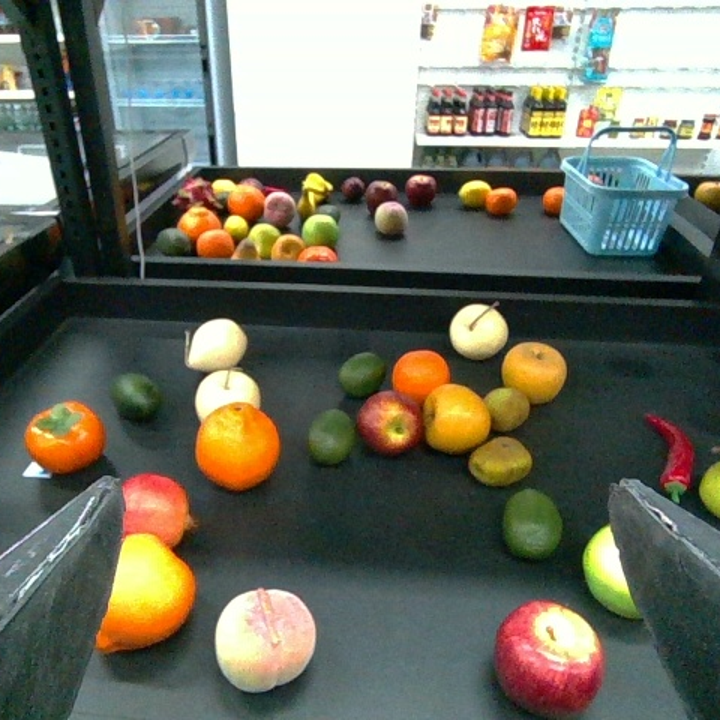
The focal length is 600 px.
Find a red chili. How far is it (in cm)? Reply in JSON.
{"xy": [678, 471], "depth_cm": 67.7}
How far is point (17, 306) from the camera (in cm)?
96.1
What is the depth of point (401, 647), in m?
0.524
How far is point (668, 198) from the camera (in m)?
1.230
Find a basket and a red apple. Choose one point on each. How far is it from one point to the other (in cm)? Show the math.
Basket: at (618, 198), depth ≈ 123.7 cm
Red apple: at (548, 653), depth ≈ 44.7 cm
Gap in the image plane ≈ 73.0 cm
Depth gap = 123.7 - 44.7 = 79.0 cm
Straight-line distance = √(gap in the image plane² + depth gap²) = √(73.0² + 79.0²) = 107.6 cm
